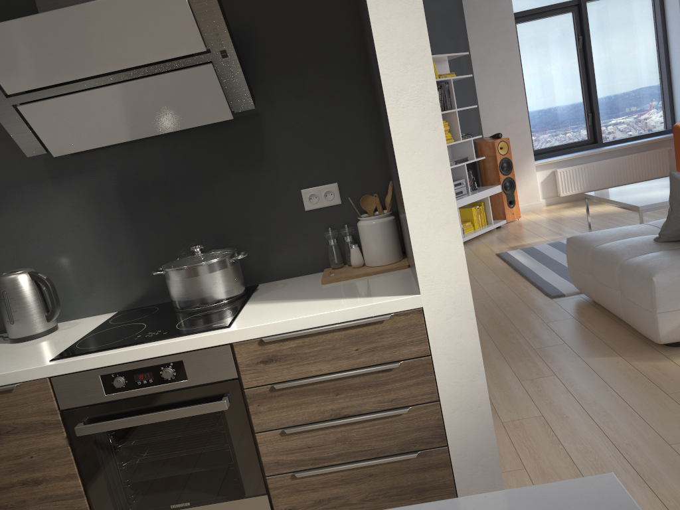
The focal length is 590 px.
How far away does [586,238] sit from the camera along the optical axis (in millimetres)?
3820

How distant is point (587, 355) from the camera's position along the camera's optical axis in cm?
310

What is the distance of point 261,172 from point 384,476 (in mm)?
1205

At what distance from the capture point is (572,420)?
252 cm

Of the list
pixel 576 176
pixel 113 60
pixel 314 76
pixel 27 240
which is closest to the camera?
pixel 113 60

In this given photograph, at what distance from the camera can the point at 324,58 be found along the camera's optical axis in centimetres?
223

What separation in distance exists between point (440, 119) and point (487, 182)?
18.7 ft

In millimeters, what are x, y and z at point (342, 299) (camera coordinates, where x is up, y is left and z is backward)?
(-143, -8, -1910)

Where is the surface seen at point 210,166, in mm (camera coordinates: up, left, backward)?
(349, 508, -2317)

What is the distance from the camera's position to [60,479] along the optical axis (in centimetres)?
193

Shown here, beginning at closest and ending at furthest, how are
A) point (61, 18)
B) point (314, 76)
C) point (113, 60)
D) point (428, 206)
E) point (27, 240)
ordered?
point (428, 206), point (61, 18), point (113, 60), point (314, 76), point (27, 240)

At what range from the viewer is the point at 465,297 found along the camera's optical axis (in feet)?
5.81

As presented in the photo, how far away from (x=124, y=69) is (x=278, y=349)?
3.66 feet

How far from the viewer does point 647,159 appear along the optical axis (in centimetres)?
750

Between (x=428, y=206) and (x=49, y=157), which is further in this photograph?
(x=49, y=157)

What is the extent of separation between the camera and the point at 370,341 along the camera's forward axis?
5.93ft

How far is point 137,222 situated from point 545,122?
675 centimetres

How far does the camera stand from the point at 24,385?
6.14 ft

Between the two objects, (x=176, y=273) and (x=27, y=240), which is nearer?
(x=176, y=273)

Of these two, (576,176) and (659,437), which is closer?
(659,437)

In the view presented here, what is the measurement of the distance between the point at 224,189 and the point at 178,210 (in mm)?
208

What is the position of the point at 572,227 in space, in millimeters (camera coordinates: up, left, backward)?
(290, -2446, -6205)

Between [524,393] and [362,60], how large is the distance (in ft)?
5.66
